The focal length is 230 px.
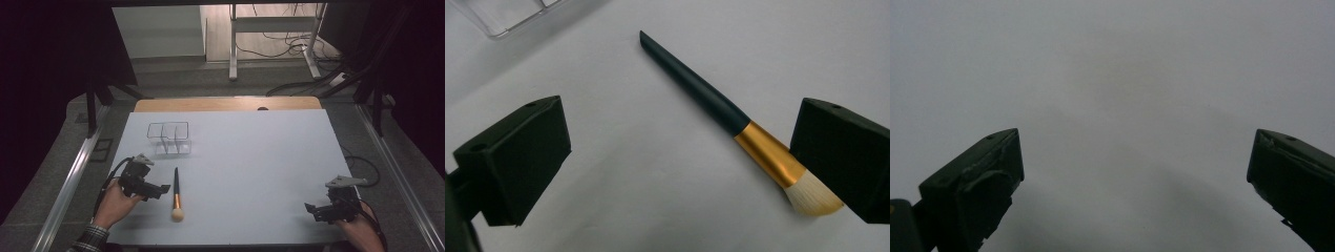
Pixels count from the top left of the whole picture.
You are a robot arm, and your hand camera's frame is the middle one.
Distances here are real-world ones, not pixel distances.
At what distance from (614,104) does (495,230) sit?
10.5 cm

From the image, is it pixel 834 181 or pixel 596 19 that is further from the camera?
pixel 596 19

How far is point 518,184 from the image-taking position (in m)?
0.062

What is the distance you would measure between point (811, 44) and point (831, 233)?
144 millimetres

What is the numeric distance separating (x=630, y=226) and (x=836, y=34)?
22.1 cm

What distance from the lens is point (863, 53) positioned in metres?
0.188

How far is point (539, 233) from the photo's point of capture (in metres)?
0.137

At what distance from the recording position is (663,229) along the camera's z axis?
144 millimetres

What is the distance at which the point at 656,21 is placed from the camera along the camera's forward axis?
0.580ft

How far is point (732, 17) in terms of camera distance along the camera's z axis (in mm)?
185

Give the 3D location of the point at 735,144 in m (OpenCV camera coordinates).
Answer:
(0.048, 0.013, 0.161)

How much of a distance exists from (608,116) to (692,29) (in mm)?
93

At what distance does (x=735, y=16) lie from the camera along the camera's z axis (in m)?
0.185

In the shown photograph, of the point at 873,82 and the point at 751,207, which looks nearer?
the point at 751,207

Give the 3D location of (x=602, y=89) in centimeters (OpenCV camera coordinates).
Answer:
(-4.6, -2.6, 16.1)

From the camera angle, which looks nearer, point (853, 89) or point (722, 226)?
point (722, 226)

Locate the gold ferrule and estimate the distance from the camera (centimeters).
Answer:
[770,152], 14.7 centimeters

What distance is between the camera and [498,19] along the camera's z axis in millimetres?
161
